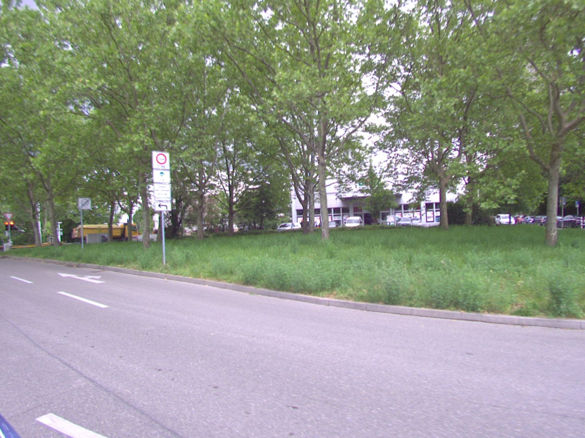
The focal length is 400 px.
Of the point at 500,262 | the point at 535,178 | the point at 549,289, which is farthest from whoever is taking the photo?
the point at 535,178

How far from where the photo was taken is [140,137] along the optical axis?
1503 centimetres

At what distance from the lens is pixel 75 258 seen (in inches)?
743

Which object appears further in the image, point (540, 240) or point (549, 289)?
point (540, 240)

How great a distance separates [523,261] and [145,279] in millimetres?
10635

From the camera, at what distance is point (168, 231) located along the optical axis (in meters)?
51.9

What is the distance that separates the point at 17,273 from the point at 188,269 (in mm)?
8079

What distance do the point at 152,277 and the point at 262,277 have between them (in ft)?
17.1

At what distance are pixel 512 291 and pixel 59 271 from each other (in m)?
16.2

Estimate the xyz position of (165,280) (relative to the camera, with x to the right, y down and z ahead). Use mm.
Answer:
(-3706, 1757, 11766)

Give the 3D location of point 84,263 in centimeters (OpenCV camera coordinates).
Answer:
(-927, 192, 1804)

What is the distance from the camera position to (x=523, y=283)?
7332mm

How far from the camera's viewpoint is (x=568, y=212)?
60824 millimetres

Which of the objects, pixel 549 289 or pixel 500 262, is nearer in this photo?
pixel 549 289

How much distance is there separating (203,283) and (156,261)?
214 inches

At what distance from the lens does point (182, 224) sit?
52.1 metres

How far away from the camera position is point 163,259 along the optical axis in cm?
1481

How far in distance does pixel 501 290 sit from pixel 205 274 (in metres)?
7.46

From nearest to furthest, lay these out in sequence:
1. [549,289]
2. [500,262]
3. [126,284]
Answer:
[549,289]
[500,262]
[126,284]

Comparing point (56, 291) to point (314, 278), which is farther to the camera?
point (56, 291)

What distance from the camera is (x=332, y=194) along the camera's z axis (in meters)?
60.6

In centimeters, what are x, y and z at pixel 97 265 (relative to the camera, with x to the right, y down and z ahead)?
(-784, 183, 1625)

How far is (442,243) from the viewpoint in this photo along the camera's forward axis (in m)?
15.3
